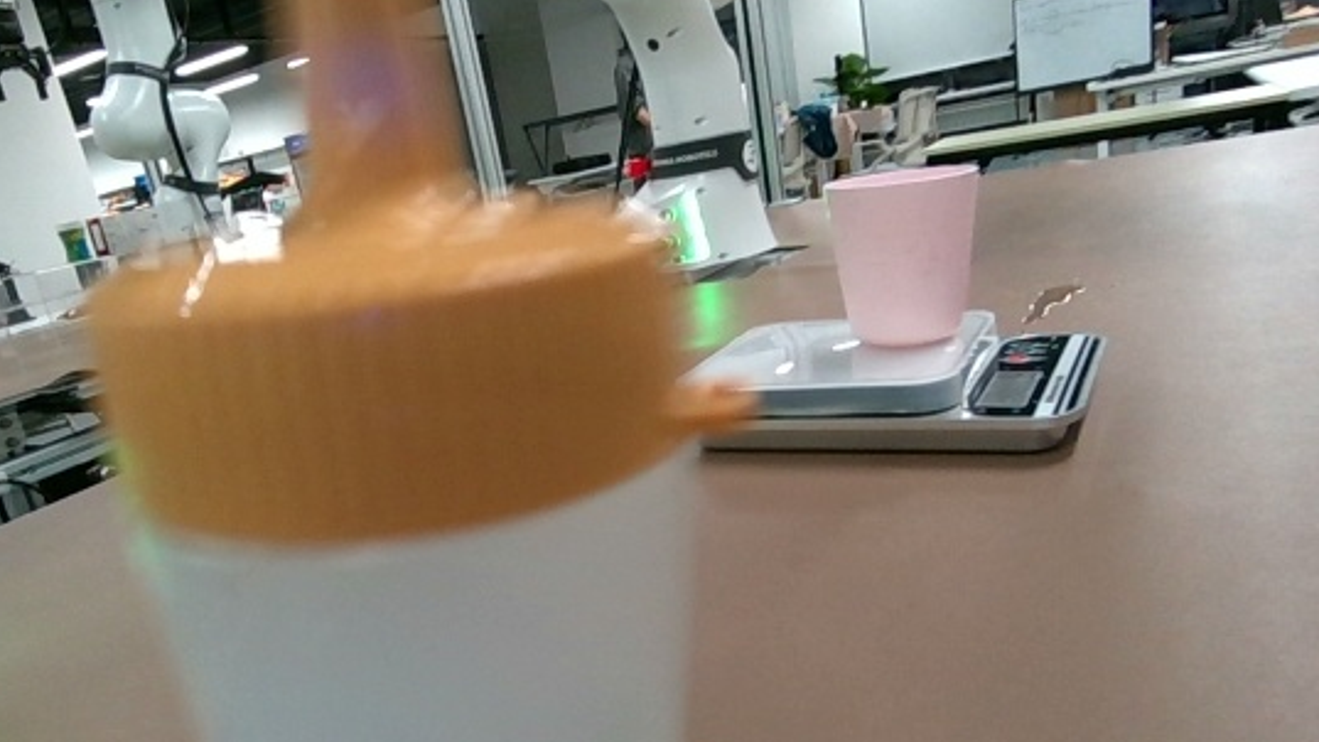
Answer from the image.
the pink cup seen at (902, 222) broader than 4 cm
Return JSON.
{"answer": true}
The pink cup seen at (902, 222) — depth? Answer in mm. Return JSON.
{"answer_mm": 459}
